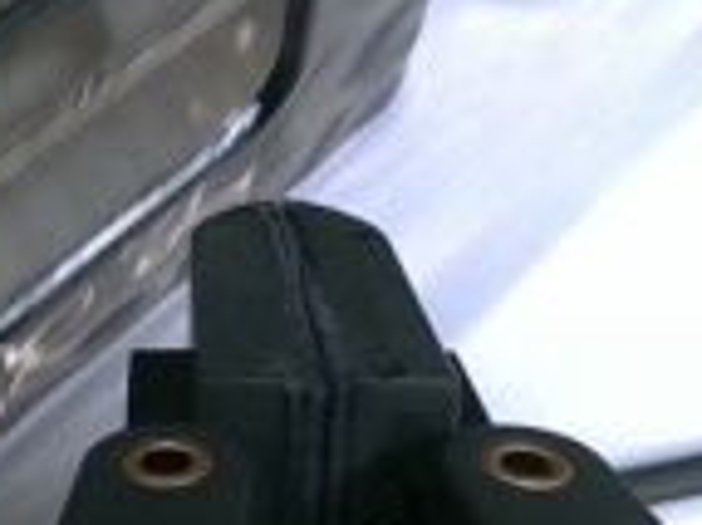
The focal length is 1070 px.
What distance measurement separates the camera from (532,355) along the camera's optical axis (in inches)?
5.98

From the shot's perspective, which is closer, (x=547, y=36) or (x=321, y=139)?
(x=321, y=139)

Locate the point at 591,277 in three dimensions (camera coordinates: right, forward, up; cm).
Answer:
(3.3, 15.8, -0.2)

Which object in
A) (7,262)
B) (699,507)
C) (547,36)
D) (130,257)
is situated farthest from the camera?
(547,36)

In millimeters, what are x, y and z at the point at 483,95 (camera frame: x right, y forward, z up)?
(19, 167, 26)

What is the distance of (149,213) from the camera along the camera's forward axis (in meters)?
0.119

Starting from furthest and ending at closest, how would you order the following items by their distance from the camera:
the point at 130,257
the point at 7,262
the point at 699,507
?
1. the point at 699,507
2. the point at 130,257
3. the point at 7,262

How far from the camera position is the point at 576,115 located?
168 millimetres

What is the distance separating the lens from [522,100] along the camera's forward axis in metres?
0.167

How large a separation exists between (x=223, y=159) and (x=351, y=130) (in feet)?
0.122

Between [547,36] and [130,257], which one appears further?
[547,36]

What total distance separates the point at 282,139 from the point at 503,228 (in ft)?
0.131

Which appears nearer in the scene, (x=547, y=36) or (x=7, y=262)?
(x=7, y=262)

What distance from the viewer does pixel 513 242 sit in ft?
0.519

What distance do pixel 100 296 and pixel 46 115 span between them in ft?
0.148

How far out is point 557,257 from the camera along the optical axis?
0.519ft

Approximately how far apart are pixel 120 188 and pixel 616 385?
3.02 inches

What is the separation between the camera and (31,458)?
0.136m

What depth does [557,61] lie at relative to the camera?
17.1 cm

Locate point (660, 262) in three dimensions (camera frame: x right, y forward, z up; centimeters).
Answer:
(4.3, 16.0, 0.0)

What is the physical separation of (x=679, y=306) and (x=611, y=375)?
0.015 m

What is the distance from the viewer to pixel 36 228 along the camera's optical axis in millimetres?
100
